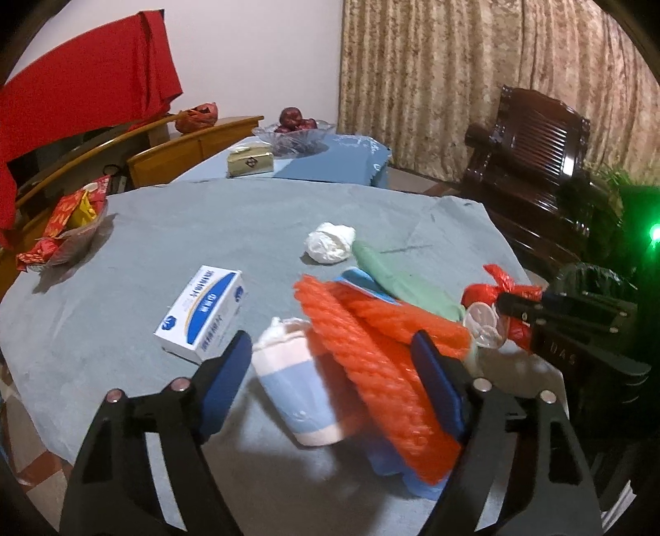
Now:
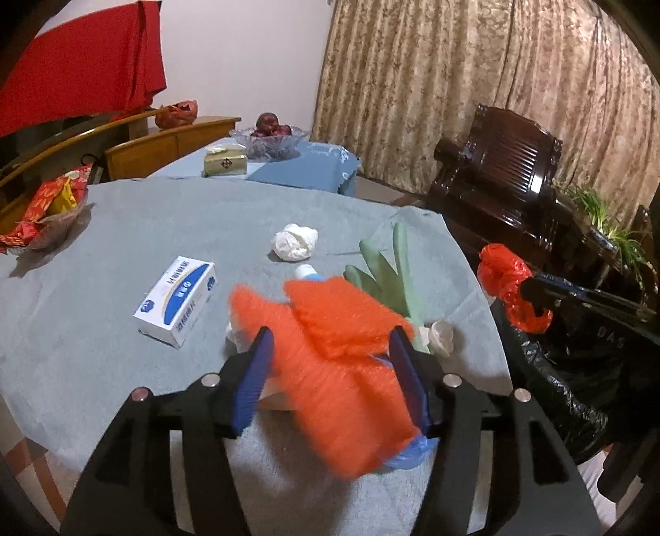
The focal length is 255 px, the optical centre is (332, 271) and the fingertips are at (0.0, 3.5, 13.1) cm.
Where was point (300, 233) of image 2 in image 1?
[335, 232]
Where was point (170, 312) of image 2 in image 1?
[193, 329]
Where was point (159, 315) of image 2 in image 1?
[182, 333]
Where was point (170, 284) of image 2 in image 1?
[193, 297]
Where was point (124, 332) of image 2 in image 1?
[147, 353]
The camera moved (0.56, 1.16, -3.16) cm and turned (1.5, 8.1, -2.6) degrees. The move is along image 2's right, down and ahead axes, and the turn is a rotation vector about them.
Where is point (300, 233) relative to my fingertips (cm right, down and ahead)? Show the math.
Match in image 1: (335, 232)
Lens distortion: small
With the camera's turn undone = (335, 232) rotated by (-1.5, -8.1, 2.6) degrees = (300, 238)
Shift in y = 238 − 233 = 5 px, too small to triangulate
Depth ≈ 32.5 cm
Right of the camera = (x − centre x) × depth / focal length = (300 − 332) × 32.5 / 255 = -4.1 cm
Down from the camera = (y − centre y) × depth / focal length = (233 − 271) × 32.5 / 255 = -4.8 cm
From the fingertips = (right, down, depth) − fingertips = (-4.1, -4.8, 32.5) − (0.0, 3.5, 13.1) = (-4.1, -8.3, 19.4) cm
Between the fingers? no
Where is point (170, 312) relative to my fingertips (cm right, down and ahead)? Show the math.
Match in image 1: (193, 329)
Lens distortion: too large to triangulate
Depth ≈ 21.1 cm
Right of the camera ≈ -16.0 cm
Down from the camera ≈ 4.1 cm
From the fingertips = (right, down, depth) − fingertips = (-16.0, 4.1, 21.1) − (0.0, 3.5, 13.1) = (-16.0, 0.6, 8.0) cm
Between the fingers? no
